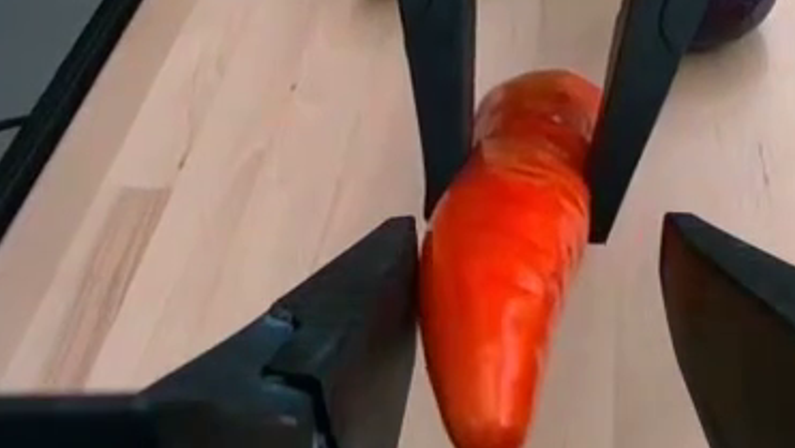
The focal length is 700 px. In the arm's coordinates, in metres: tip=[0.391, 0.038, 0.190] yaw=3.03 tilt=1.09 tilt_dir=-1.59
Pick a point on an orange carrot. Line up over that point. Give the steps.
Orange carrot: pixel (513, 213)
Going straight down, the gripper lands at: (529, 254)
Offset right in the picture ~ -0.001 m
Offset up in the picture ~ 0.000 m
Picture right, in the arm's axes = (cos(yaw), sin(yaw)) = (cos(3.03), sin(3.03)) = (-0.994, 0.111)
Picture up, in the arm's axes = (-sin(yaw), cos(yaw)) = (-0.111, -0.994)
Move = offset right * picture right + offset up * picture up = -0.001 * (-0.994, 0.111) + 0.000 * (-0.111, -0.994) = (0.001, 0.000) m
Goal = tip + move = (0.391, 0.038) + (0.001, 0.000) = (0.392, 0.038) m
Distance to move = sqrt(0.001**2 + 0.000**2) = 0.001 m
Lined up to begin with (within 0.02 m)? 0.001 < 0.02, so yes
